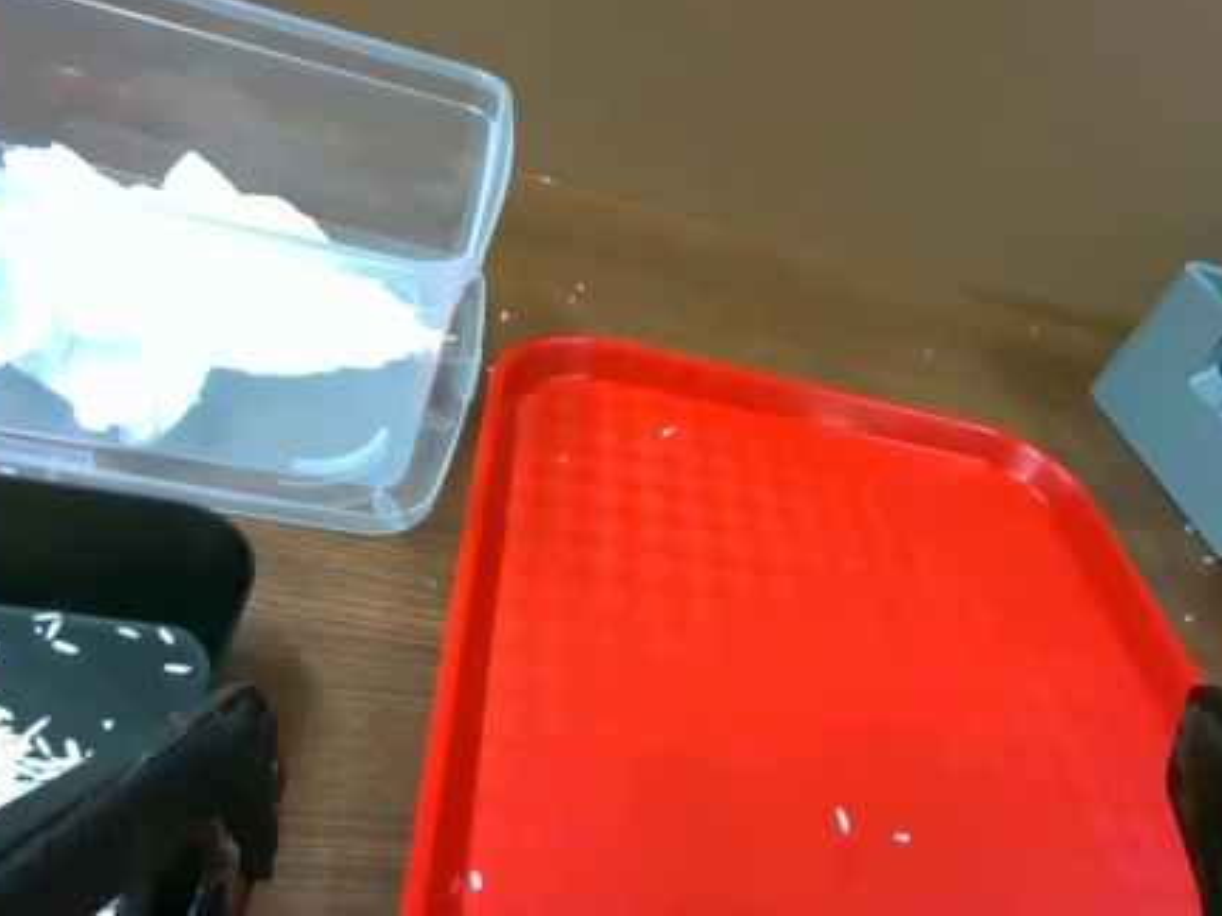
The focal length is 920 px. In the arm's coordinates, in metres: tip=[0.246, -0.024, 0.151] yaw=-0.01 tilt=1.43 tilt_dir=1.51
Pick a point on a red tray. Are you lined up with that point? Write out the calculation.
Red tray: pixel (817, 670)
Where the gripper would land if it went straight down: below the picture
Error right in the picture ≈ 0.090 m
Error up in the picture ≈ 0.160 m
Picture right, in the arm's axes = (cos(yaw), sin(yaw)) = (cos(-0.01), sin(-0.01)) = (1.000, -0.010)
Picture up, in the arm's axes = (-sin(yaw), cos(yaw)) = (0.010, 1.000)
Move = error right * picture right + error up * picture up = 0.090 * (1.000, -0.010) + 0.160 * (0.010, 1.000) = (0.092, 0.159) m
Target = tip + move = (0.246, -0.024) + (0.092, 0.159) = (0.338, 0.135) m
Length of the move = sqrt(0.092^2 + 0.159^2) = 0.184 m
Lined up (within 0.02 m)? 0.184 >= 0.02, so no
